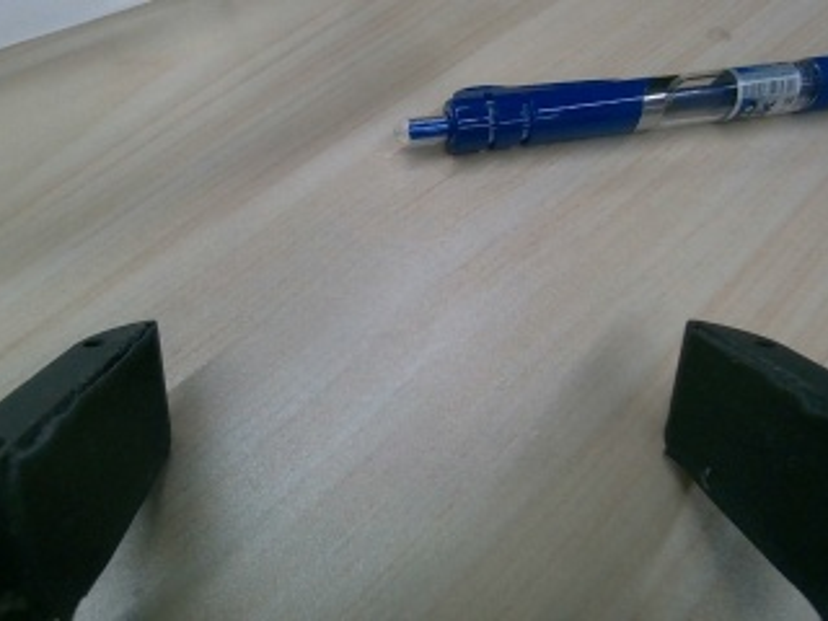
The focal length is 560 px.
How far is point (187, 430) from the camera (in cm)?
10.1
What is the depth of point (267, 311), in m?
0.11
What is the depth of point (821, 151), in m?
0.13
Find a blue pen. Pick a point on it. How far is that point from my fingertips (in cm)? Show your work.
Where the fingertips would meet: pixel (410, 348), depth: about 11.4 cm
Blue pen: pixel (498, 117), depth: about 12.4 cm
Ahead = object depth - fingertip depth = 12.4 - 11.4 = 1.0 cm
Right of the fingertips: about 2.0 cm
Down from the fingertips: about -5.0 cm
Straight-line distance = sqrt(ahead^2 + right^2 + down^2) = sqrt(1.0^2 + 2.0^2 + (-5.0)^2) = 5.5 cm
